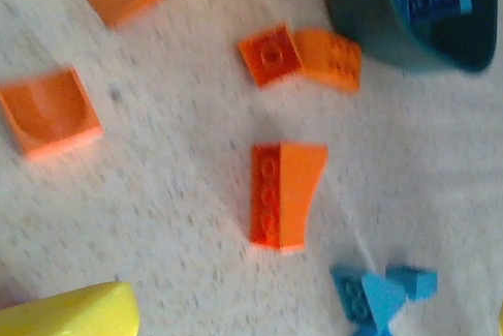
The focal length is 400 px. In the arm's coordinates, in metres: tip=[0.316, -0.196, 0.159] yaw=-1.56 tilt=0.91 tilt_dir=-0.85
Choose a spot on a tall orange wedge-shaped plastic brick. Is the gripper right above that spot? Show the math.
Tall orange wedge-shaped plastic brick: at (282, 196)
Going straight down, the gripper lands at: (113, 241)
Gap right in the picture ≈ 0.082 m
Gap up in the picture ≈ 0.022 m
Picture right, in the arm's axes = (cos(yaw), sin(yaw)) = (cos(-1.56), sin(-1.56)) = (0.011, -1.000)
Picture up, in the arm's axes = (-sin(yaw), cos(yaw)) = (1.000, 0.011)
Move = gap right × picture right + gap up × picture up = 0.082 × (0.011, -1.000) + 0.022 × (1.000, 0.011) = (0.023, -0.082) m
New position = tip + move = (0.316, -0.196) + (0.023, -0.082) = (0.339, -0.278) m
Length of the move = √(0.023² + (-0.082)²) = 0.085 m
Lined up (within 0.02 m)? 0.085 ≥ 0.02, so no
